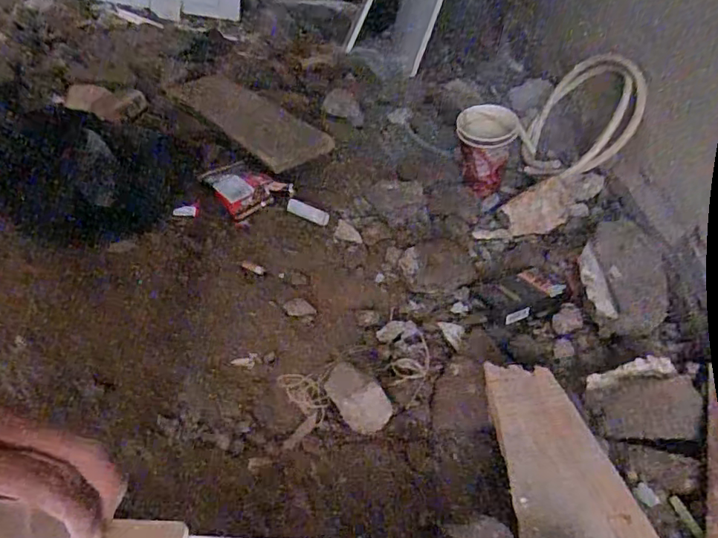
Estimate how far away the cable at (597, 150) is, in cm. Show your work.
Opposite edges: (632, 60), (530, 174)
Actual span ~ 20.0 cm
Apparent span = sqrt((632 - 530)**2 + (174 - 60)**2) = 153 px
Focal length ~ 570 px
Distance = focal length * actual span / apparent span = 570 * 20.0 / 153 = 74.5 cm
